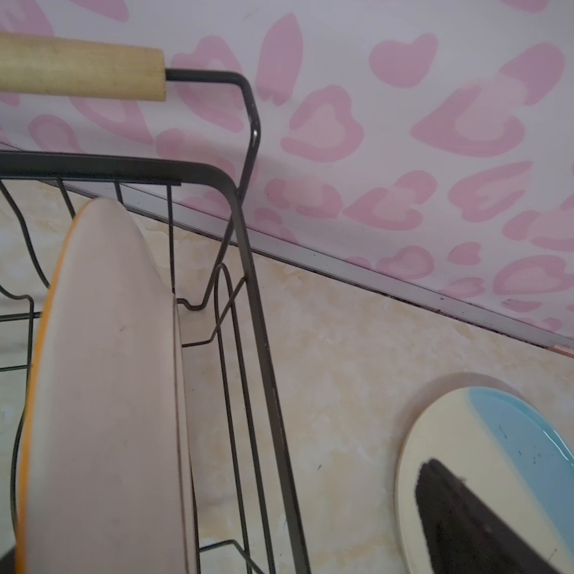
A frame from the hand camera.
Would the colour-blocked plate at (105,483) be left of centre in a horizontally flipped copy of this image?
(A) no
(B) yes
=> (A) no
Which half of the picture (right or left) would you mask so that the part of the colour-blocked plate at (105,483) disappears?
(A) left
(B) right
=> (A) left
